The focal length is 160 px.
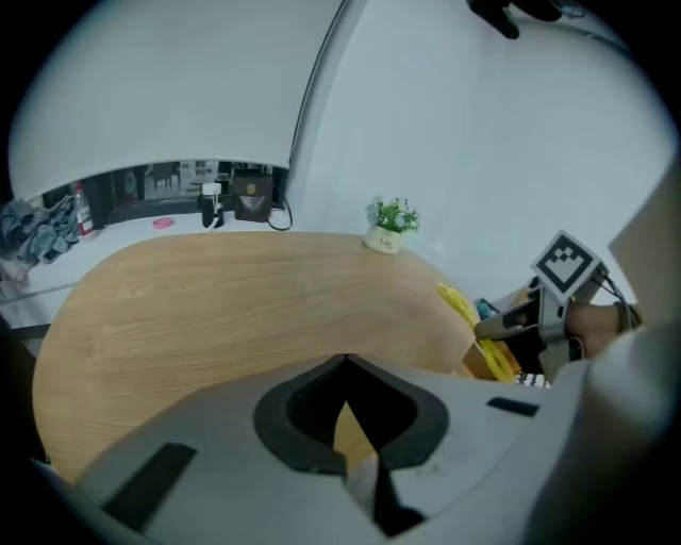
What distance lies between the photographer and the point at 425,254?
1.23 m

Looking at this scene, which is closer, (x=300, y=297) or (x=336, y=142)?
(x=300, y=297)

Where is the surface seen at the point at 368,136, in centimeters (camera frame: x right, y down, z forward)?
(10.2, -53.1, 51.2)

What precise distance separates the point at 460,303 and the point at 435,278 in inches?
9.51

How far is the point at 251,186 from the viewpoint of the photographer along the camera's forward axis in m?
0.56

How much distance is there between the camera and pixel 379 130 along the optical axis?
51.3 centimetres

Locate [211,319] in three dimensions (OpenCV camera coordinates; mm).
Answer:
(-172, 62, 172)

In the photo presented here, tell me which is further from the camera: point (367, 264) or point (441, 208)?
point (441, 208)

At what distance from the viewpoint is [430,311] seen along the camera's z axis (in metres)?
0.32

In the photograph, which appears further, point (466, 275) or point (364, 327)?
point (466, 275)

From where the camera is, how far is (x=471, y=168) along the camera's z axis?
82.6 centimetres

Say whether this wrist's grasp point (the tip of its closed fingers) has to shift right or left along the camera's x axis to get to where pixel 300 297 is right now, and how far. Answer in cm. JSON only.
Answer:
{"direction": "left", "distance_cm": 7.6}

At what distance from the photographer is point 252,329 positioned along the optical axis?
7.26 inches

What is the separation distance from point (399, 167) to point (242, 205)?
740mm

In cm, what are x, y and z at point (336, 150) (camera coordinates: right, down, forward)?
(-2.0, -44.0, 49.6)

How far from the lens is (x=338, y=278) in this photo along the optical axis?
331 millimetres

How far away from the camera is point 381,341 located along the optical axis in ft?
0.74

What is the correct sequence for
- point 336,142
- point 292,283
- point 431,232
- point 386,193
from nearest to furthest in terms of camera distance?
point 292,283, point 336,142, point 386,193, point 431,232

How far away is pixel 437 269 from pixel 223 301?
632 mm

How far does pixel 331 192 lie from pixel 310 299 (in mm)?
488

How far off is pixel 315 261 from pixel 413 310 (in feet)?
0.78

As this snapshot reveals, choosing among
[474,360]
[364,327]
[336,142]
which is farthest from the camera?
[336,142]

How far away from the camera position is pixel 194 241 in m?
0.29

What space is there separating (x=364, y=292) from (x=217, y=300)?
0.26m

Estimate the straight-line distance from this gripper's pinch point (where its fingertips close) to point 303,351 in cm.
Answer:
10.0

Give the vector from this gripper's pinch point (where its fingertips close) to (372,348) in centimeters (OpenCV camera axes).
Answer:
(3.5, 5.3, 10.1)

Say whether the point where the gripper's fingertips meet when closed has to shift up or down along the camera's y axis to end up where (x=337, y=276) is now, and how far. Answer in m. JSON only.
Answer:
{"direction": "up", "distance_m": 0.046}
